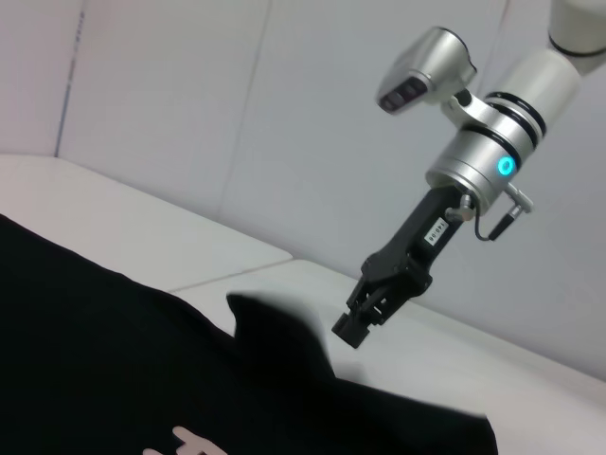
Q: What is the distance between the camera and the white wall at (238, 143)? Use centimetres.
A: ~94.3cm
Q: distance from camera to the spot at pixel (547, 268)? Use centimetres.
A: ~77.4cm
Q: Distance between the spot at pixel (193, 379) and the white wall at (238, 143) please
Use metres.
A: ~0.552m
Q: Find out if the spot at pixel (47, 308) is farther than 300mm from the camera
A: yes
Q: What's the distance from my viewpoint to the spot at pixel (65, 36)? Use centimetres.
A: ~100.4cm
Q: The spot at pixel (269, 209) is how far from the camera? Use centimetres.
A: ~93.6cm
